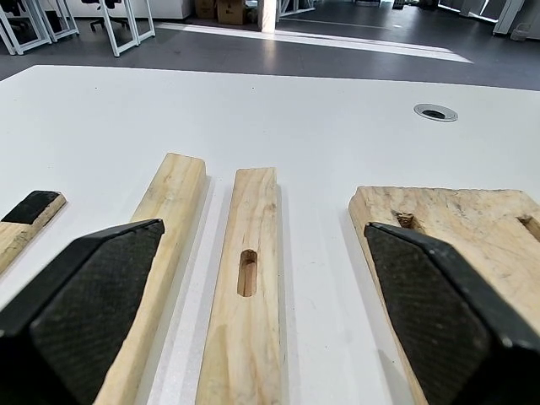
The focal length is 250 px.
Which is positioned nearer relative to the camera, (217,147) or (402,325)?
(402,325)

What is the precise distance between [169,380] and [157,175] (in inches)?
5.61

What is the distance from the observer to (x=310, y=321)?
5.92 inches

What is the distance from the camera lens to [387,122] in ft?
1.143

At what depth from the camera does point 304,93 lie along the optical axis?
409 millimetres

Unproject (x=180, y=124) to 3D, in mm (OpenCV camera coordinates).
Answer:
(-113, -115, 322)

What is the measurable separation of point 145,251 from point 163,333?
8.1 cm

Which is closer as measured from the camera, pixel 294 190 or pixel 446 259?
pixel 446 259

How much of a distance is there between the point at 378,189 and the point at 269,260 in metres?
0.110

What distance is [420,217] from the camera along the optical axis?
182 mm

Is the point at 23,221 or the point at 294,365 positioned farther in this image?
the point at 23,221

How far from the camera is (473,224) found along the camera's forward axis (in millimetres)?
180

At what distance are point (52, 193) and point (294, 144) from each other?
23.3cm

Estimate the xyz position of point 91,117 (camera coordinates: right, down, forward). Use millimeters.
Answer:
(-227, -125, 324)

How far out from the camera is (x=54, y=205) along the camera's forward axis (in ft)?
0.653

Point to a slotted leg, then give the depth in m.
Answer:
(245, 338), 0.120 m

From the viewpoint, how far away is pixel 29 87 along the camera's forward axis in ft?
1.268

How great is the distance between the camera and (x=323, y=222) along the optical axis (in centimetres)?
21.0

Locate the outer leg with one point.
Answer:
[170,219]
